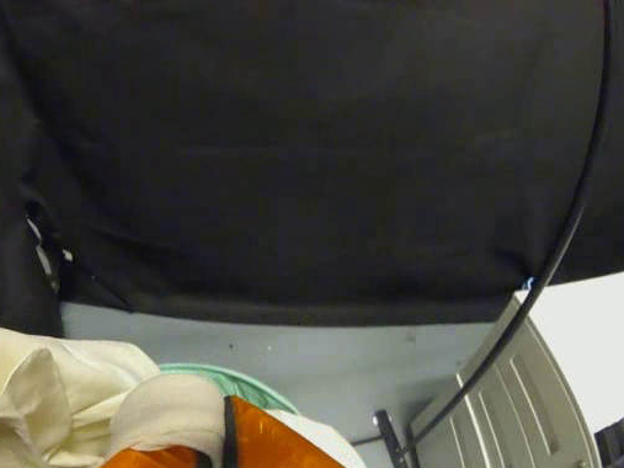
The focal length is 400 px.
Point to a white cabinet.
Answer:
(592, 355)

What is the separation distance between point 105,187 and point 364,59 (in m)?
0.74

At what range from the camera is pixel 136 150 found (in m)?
0.86

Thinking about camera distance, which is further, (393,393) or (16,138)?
(393,393)

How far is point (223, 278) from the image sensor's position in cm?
114.6

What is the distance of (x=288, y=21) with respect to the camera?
73.6cm

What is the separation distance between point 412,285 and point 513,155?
0.55m

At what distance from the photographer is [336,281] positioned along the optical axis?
119.3 cm

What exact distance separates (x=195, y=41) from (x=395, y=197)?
0.66 metres

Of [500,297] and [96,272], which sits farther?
[500,297]

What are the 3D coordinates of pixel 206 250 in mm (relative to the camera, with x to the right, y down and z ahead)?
(-295, 54, 1077)

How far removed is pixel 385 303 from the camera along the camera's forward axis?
1288mm

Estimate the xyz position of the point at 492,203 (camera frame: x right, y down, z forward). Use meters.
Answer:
(0.554, -0.092, 1.102)

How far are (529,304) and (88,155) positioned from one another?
39.33 inches

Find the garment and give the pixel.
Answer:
(1, 379)

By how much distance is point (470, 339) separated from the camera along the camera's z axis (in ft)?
4.25

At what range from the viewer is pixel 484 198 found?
3.569ft

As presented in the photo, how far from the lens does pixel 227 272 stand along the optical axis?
113.3 centimetres

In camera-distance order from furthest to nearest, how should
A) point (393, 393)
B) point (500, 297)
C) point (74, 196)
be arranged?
1. point (500, 297)
2. point (393, 393)
3. point (74, 196)
